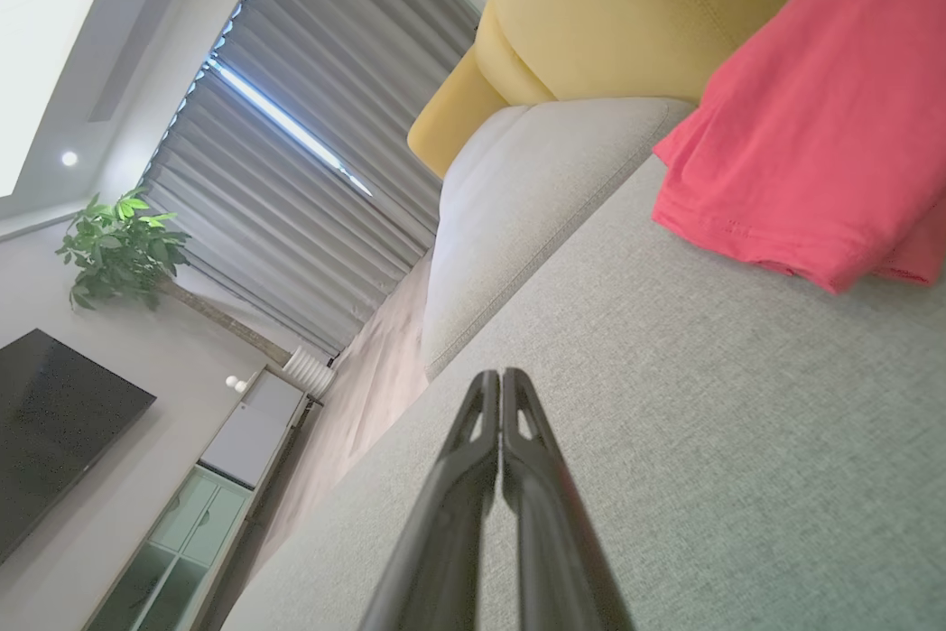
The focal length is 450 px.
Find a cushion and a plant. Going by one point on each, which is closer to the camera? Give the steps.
Cushion: pixel (514, 227), depth ≈ 67.5 cm
Plant: pixel (124, 247), depth ≈ 275.1 cm
Comparison: 67.5 < 275.1
Closer: cushion
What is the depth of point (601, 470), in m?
0.208
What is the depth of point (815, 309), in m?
0.175
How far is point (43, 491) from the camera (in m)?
1.875
